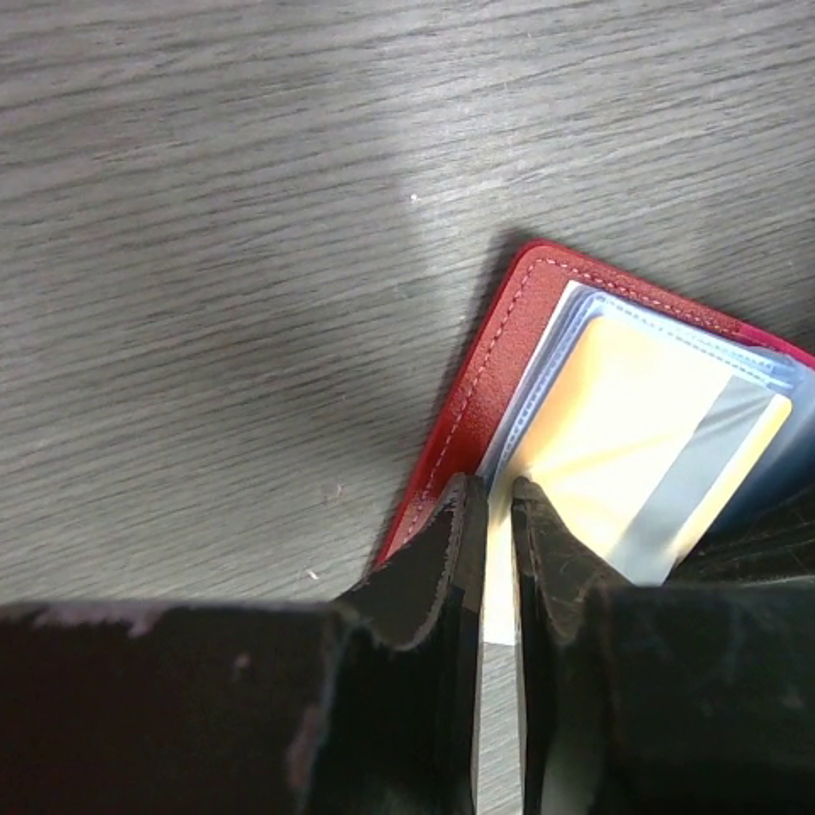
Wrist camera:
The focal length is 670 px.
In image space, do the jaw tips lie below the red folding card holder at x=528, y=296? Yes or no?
Yes.
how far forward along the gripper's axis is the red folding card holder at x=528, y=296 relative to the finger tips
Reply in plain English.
The red folding card holder: 2.0 cm.
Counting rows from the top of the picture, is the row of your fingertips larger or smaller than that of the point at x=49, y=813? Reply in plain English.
The row number is smaller for the fingertips.
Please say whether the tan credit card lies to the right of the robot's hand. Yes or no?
yes
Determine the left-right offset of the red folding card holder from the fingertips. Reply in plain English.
Best guess: 0.7 cm to the right.
